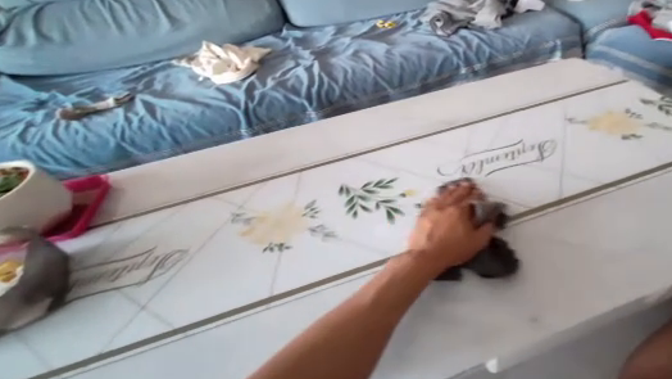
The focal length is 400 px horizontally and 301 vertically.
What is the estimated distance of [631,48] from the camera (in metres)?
0.921

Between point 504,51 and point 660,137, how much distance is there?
647 millimetres

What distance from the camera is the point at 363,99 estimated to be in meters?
1.108

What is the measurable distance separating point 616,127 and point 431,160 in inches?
13.21

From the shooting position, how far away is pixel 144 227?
0.715 metres

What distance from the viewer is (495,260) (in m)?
0.485

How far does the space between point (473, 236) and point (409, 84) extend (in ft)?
2.511

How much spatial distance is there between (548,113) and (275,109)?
71.0cm

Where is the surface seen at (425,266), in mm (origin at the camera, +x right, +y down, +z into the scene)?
(101, 109, 454)

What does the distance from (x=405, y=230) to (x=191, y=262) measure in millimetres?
299

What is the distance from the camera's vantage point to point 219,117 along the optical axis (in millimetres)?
1105

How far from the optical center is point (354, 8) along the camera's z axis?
1384 millimetres

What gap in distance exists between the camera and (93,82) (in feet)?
4.616

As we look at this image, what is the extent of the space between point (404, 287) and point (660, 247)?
1.048 feet

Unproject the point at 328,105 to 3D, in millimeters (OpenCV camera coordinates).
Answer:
(-17, -307, 1094)

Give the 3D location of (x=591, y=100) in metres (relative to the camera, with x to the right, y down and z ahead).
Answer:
(0.487, -0.219, 0.658)

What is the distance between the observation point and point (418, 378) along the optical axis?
17.70 inches

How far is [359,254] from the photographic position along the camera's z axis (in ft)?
1.839
